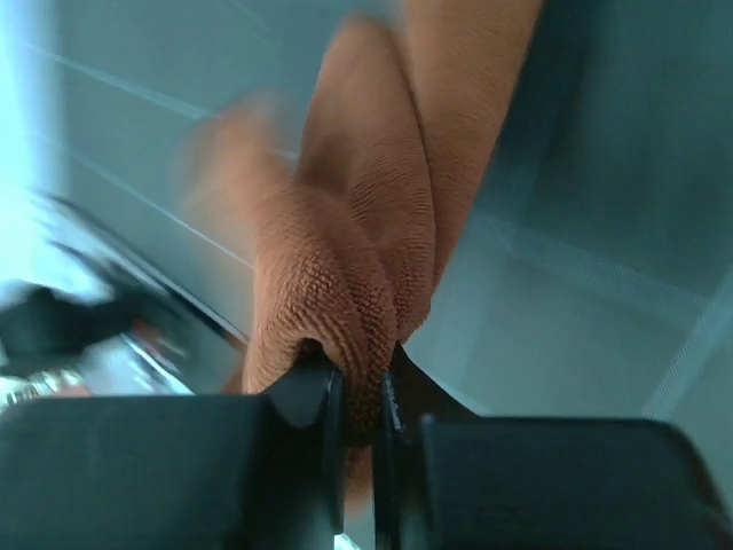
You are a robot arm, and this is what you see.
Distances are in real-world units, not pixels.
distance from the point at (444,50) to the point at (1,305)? roughly 47.5 centimetres
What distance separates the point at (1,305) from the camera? roughly 42.7 centimetres
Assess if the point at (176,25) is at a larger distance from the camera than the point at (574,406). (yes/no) yes
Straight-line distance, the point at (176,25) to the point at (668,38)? roughly 34.3 centimetres
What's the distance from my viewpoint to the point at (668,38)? roughly 16.8 centimetres
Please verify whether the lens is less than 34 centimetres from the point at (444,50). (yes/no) yes
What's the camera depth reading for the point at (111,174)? roughly 50.2 centimetres
